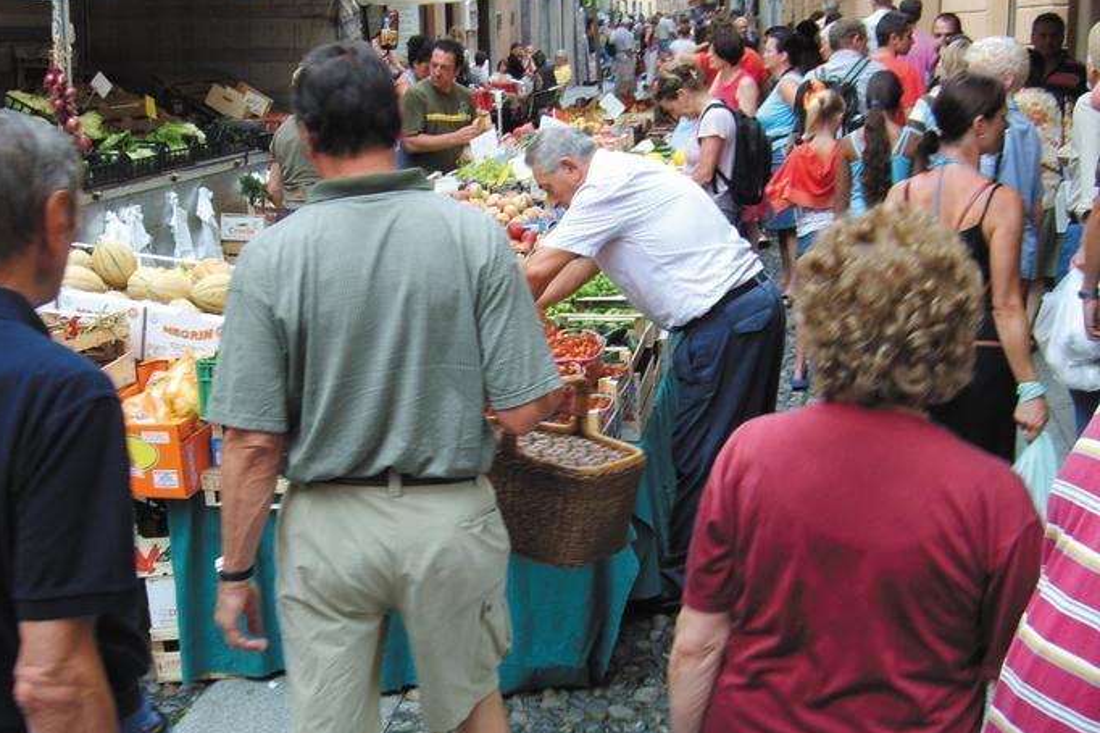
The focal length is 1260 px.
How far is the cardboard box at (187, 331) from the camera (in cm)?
508.2
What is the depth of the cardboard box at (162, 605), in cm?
423.4
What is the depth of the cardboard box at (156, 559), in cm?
422.3
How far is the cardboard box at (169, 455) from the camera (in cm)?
401.6
